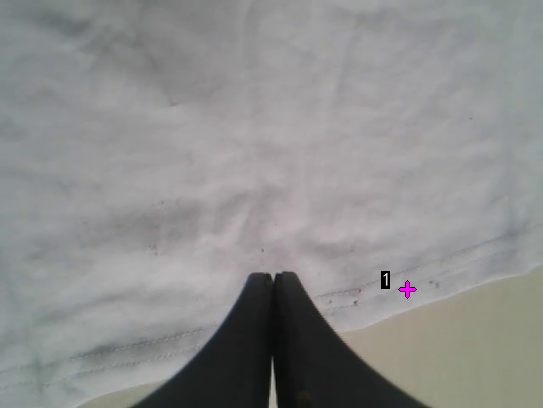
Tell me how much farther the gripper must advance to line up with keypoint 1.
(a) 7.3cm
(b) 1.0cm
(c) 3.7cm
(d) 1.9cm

a

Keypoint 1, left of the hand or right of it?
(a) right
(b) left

a

